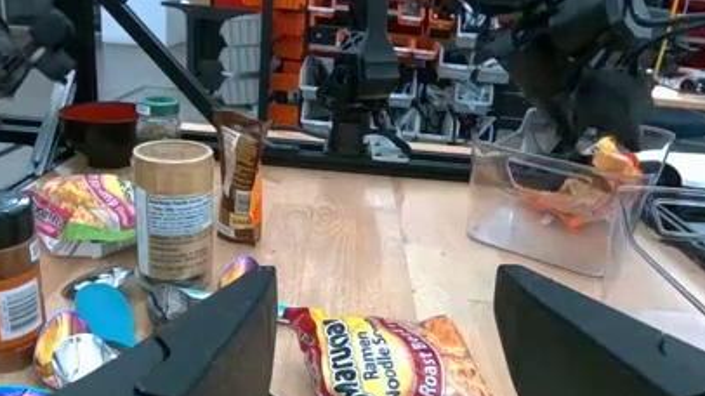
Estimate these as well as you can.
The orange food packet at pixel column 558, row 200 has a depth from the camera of 0.526 m.
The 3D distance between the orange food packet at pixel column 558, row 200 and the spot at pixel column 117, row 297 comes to 0.389 m.
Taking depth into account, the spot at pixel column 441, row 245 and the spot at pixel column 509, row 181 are 0.092 m apart.
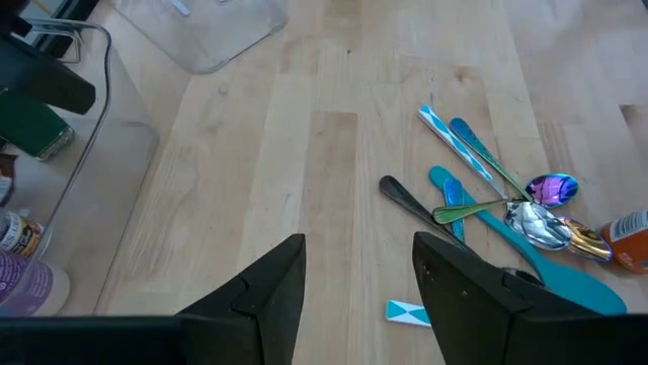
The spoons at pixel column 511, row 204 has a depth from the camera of 0.288 m.
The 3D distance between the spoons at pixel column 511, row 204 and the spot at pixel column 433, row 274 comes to 0.241 m.
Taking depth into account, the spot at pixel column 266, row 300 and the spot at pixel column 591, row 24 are 0.532 m apart.
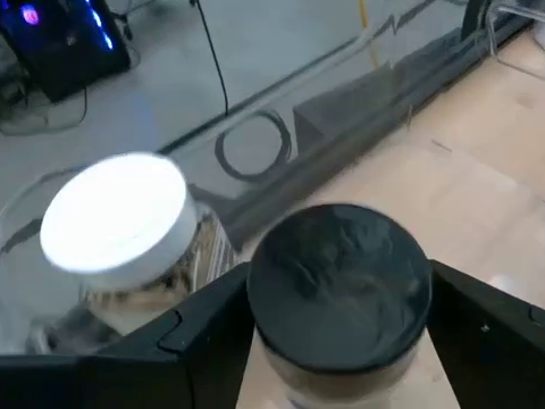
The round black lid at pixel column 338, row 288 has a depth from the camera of 0.080 m.
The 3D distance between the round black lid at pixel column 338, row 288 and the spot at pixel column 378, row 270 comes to 0.010 m.
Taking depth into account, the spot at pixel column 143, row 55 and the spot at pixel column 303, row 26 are 0.821 m apart.
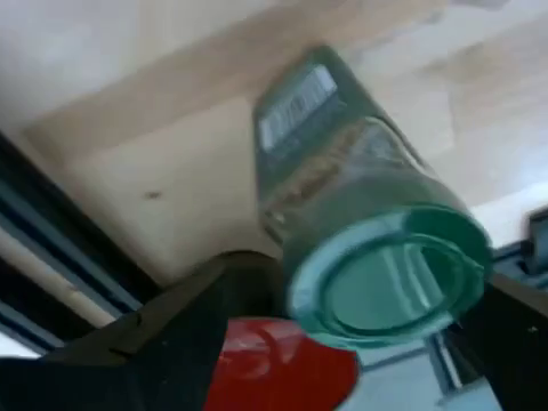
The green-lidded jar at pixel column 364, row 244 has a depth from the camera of 0.067 m.
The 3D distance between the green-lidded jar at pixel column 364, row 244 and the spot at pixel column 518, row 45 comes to 0.145 m.
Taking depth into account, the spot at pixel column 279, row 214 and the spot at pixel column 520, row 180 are 0.176 m apart.
